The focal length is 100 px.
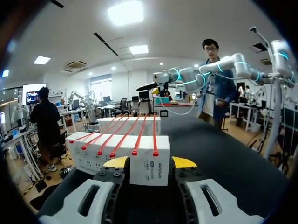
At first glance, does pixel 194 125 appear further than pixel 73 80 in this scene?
No

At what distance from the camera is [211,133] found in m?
0.471

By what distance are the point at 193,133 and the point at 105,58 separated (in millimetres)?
4067

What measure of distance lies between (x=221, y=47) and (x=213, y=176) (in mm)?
3637

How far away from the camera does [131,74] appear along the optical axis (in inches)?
201.75

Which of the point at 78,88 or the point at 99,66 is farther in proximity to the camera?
the point at 78,88

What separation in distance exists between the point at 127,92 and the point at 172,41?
12.192 ft

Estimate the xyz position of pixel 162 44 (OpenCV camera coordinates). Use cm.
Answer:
(36.3, -225.3, 252.9)

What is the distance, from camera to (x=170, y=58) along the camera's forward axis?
363.7cm

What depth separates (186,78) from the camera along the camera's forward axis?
573mm

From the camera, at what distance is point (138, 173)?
0.186m

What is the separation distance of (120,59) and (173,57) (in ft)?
7.203

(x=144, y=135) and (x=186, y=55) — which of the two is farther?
(x=186, y=55)

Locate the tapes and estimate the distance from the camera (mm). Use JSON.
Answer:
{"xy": [135, 133], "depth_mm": 403}

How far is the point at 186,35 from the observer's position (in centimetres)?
189.4

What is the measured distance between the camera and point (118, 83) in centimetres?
524.9

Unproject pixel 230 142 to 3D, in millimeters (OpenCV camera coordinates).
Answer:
(374, 125, 341)

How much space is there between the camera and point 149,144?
18.7 centimetres
